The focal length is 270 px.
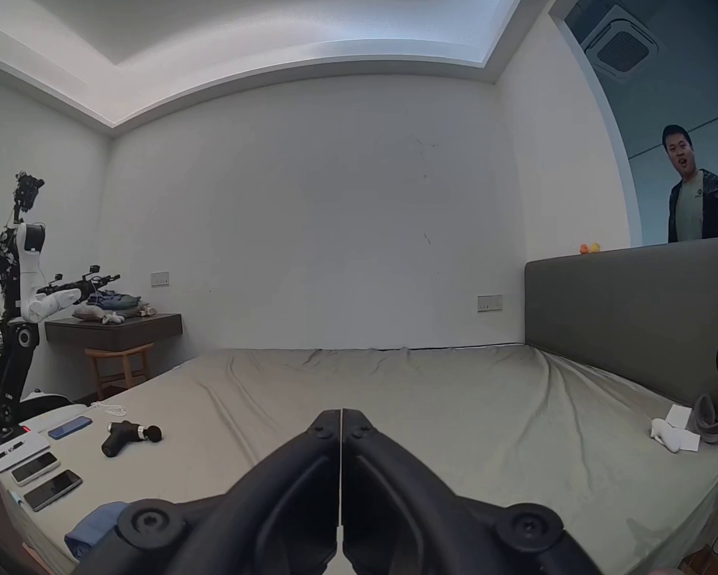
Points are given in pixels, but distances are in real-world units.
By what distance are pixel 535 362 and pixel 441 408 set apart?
2.193ft

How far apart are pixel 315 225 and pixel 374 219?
343 millimetres

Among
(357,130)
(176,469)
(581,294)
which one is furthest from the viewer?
(357,130)

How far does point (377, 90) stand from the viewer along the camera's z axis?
1.558m

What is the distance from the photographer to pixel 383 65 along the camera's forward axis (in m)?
1.462

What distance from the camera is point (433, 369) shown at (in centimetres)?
116.4

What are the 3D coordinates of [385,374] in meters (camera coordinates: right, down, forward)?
(0.116, 0.372, 1.140)

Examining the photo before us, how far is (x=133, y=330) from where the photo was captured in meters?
1.133

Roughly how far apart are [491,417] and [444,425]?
0.150 metres

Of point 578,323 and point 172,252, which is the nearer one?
point 578,323

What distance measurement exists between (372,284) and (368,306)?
0.416 feet

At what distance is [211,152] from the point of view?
1.566 metres

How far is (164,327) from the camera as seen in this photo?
140.9cm

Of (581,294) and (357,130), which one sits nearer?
(581,294)

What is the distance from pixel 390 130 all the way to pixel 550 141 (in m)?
0.971

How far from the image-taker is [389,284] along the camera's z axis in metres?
1.571

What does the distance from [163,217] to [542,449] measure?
2.300 meters

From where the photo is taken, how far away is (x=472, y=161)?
1.560 metres

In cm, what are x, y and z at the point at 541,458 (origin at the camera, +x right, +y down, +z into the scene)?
(41.8, 37.5, 44.6)

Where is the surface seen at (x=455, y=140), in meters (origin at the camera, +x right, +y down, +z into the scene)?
(0.635, -0.953, 1.560)

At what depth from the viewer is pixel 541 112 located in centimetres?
113.7

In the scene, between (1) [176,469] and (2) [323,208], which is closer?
(1) [176,469]

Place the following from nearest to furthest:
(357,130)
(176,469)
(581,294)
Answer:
(176,469)
(581,294)
(357,130)
